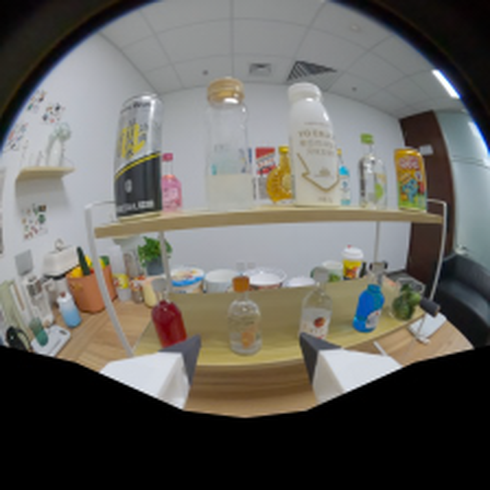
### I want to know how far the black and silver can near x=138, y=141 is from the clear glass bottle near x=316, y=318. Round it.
11 in

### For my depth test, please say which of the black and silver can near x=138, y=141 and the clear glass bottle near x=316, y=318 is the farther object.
The clear glass bottle

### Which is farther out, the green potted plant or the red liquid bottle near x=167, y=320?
The green potted plant

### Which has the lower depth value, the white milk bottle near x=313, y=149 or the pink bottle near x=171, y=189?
The white milk bottle

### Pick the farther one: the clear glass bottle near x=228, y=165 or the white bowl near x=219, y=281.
The white bowl

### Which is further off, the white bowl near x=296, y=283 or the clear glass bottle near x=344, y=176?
The white bowl

